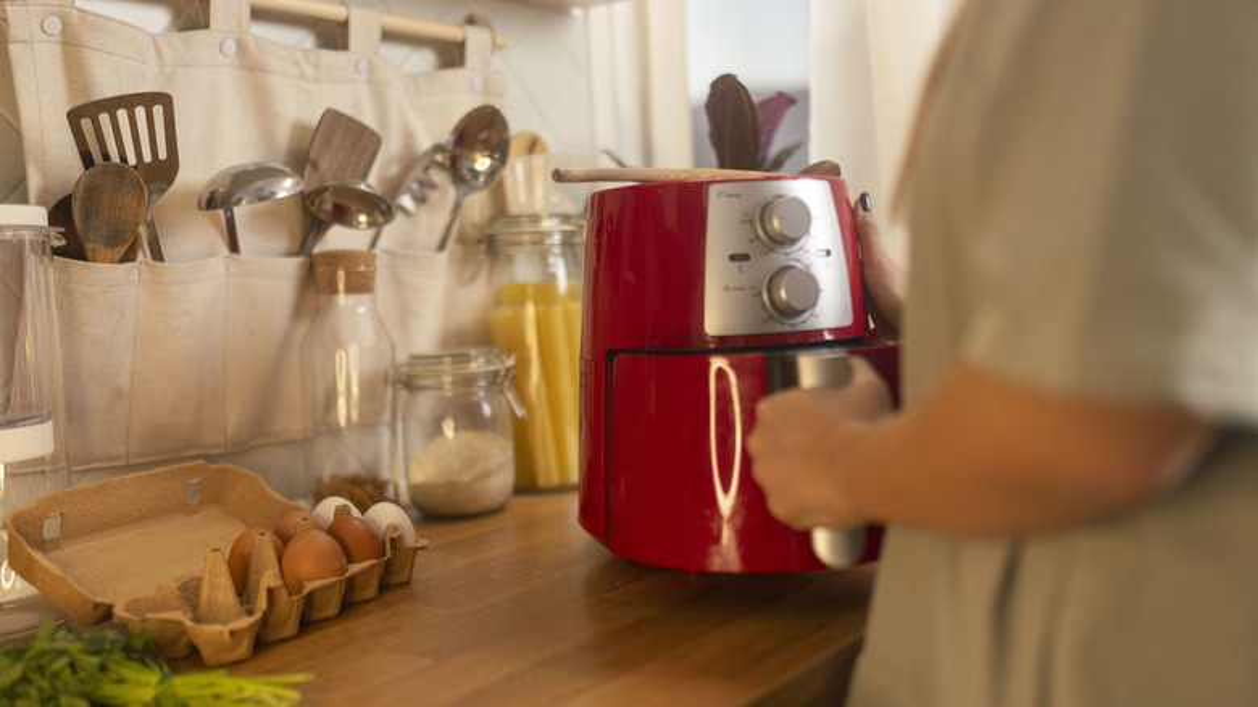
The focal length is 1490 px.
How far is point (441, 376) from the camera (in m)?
1.43
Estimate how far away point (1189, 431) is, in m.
0.80
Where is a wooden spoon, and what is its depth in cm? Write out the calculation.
Location: (679, 173)
Opposite edges: (550, 176), (841, 170)
Apparent size = √((841 − 550)² + (176 − 170)²) = 291 px
True size ≈ 23.1 cm
Distance = focal length × true size / apparent size = 1490 × 23.1 / 291 = 118.3 cm
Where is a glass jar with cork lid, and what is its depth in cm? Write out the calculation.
Location: (349, 386)
Opposite edges: (345, 251), (349, 499)
Apparent size = √((349 − 345)² + (499 − 251)²) = 248 px
True size ≈ 24.0 cm
Distance = focal length × true size / apparent size = 1490 × 24.0 / 248 = 144.2 cm
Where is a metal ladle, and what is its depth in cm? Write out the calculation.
Location: (474, 158)
Opposite edges: (441, 251), (492, 107)
Apparent size = √((492 − 441)² + (251 − 107)²) = 153 px
True size ≈ 15.6 cm
Distance = focal length × true size / apparent size = 1490 × 15.6 / 153 = 151.9 cm
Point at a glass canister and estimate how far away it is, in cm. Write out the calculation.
Location: (541, 338)
Opposite edges: (531, 215), (550, 486)
Apparent size = √((550 − 531)² + (486 − 215)²) = 272 px
True size ≈ 28.0 cm
Distance = focal length × true size / apparent size = 1490 × 28.0 / 272 = 153.4 cm
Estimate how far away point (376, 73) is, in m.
1.51
